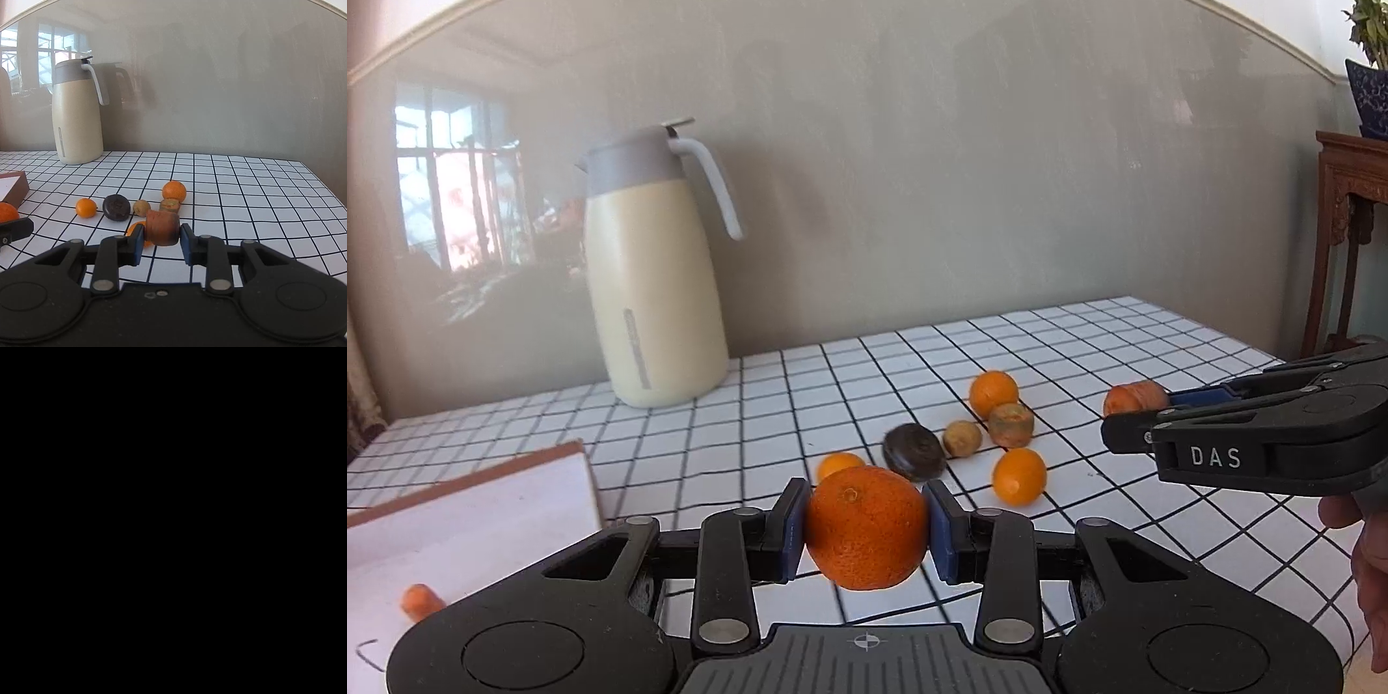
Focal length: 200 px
In this photo, of the cut carrot chunk at (169, 206) and the cream jug at (77, 115), the more distant one is the cream jug.
Looking through the camera, the table at (274, 187) is about 388 millimeters away.
Between the carrot stub at (162, 227) and the small orange at (86, 207), the lens is nearest to the carrot stub.
From the lens, the dark round fruit at (115, 207) is about 282 millimeters away.
The z-distance from the camera to pixel (131, 128) is 565 millimeters.
In this photo, of pixel (260, 308) and pixel (284, 51), the more distant one is pixel (284, 51).
Along the camera's viewing axis, pixel (92, 139) is 476 millimeters out.
